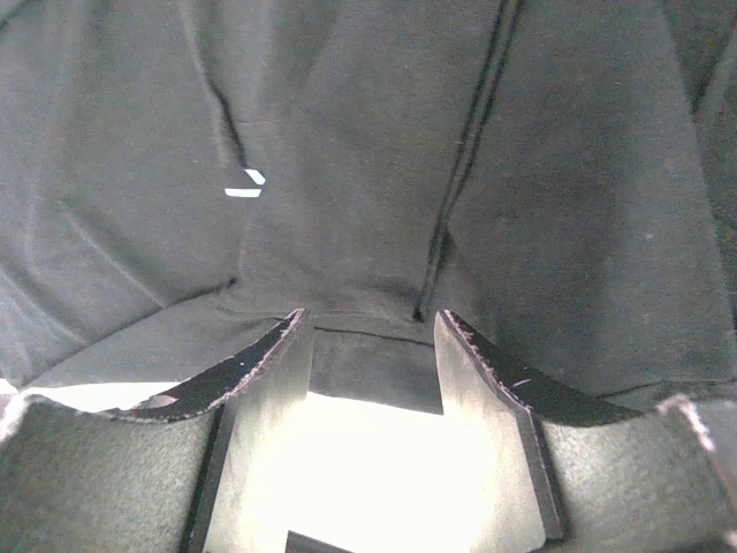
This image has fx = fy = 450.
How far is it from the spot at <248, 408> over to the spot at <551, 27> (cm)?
Just about 15.6 cm.

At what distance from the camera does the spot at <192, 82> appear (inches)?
8.9 in, roughly.

